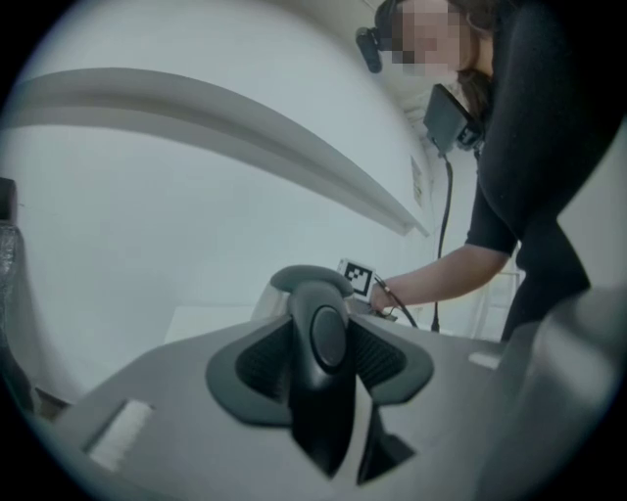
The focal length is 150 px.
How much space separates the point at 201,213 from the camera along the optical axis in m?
0.399

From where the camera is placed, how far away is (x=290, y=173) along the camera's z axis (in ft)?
1.872

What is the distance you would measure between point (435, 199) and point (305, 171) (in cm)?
183.3

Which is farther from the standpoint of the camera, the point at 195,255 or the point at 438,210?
the point at 438,210

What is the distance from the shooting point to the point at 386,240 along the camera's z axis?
1062 millimetres

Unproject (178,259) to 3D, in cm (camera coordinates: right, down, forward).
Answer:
(-43.0, 3.7, 36.8)

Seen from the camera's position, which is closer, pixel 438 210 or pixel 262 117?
pixel 262 117

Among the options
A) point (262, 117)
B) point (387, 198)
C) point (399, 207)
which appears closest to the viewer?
point (262, 117)

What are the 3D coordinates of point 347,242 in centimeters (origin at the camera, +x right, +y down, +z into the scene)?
(17.9, -3.2, 79.7)

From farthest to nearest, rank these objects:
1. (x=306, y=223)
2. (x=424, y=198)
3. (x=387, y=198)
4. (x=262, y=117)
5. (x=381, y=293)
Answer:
(x=424, y=198) > (x=387, y=198) > (x=306, y=223) > (x=262, y=117) > (x=381, y=293)

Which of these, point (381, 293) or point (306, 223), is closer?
point (381, 293)

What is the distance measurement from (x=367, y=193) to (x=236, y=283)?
83.4cm

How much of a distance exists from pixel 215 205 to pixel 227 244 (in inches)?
5.31

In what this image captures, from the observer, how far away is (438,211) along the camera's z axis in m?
1.486

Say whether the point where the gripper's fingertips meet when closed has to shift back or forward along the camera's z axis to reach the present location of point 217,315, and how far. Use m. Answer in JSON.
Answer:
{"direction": "forward", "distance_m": 0.328}

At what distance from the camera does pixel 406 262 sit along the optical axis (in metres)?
1.303

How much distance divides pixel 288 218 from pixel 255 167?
0.769 feet

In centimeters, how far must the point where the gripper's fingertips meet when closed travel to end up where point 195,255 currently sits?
48.9

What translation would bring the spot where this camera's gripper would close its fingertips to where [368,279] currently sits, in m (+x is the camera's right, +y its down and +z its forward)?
(0.090, 0.003, 0.144)

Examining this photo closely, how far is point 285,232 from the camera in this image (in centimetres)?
58.2

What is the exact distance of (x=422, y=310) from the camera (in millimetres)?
1587

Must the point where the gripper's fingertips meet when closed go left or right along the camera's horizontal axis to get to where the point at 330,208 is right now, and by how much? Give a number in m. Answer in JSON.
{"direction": "right", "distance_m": 0.070}

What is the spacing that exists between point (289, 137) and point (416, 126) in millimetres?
1978

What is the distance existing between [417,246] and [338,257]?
3.764 ft

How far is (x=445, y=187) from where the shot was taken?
4.682 ft

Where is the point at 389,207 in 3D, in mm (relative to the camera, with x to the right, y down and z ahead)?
(543, -292, 986)

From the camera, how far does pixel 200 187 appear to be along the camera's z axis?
0.387 meters
